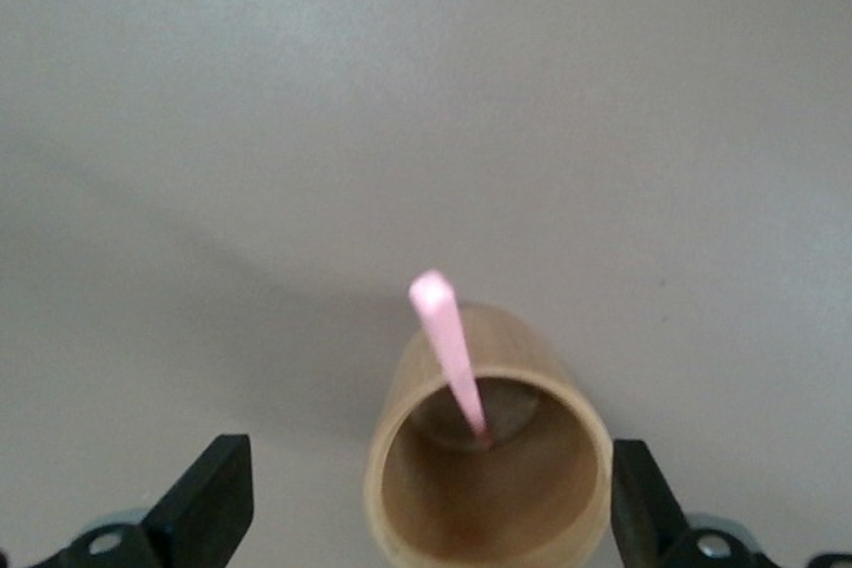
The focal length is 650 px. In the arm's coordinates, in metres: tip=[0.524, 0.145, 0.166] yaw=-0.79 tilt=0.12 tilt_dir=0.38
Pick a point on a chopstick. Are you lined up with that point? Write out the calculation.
Chopstick: pixel (453, 358)
Where the gripper would land: (439, 401)
Error right in the picture ≈ 0.004 m
Error up in the picture ≈ 0.024 m
Picture right, in the arm's axes = (cos(yaw), sin(yaw)) = (cos(-0.79), sin(-0.79)) = (0.704, -0.710)
Picture up, in the arm's axes = (-sin(yaw), cos(yaw)) = (0.710, 0.704)
Move = error right × picture right + error up × picture up = 0.004 × (0.704, -0.710) + 0.024 × (0.710, 0.704) = (0.020, 0.014) m
Target = tip + move = (0.524, 0.145) + (0.020, 0.014) = (0.544, 0.159) m
Distance to move = √(0.020² + 0.014²) = 0.024 m
Lined up (within 0.02 m)? 0.024 ≥ 0.02, so no
